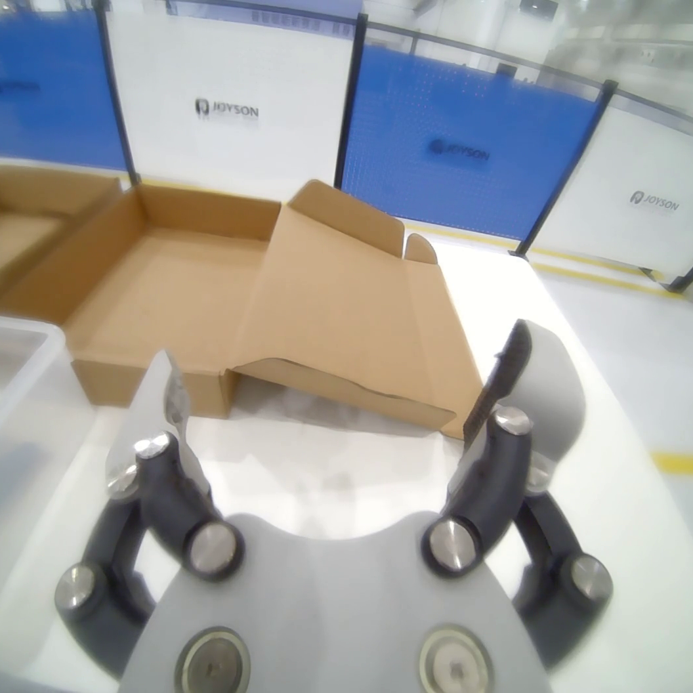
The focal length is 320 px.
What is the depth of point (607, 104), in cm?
180.0
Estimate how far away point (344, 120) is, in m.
1.948
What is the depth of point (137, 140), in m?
2.107
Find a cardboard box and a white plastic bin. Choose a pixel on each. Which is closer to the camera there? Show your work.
Cardboard box: pixel (306, 294), depth ≈ 34.2 cm
White plastic bin: pixel (23, 383), depth ≈ 18.3 cm
Depths: 18.3 < 34.2
Answer: white plastic bin
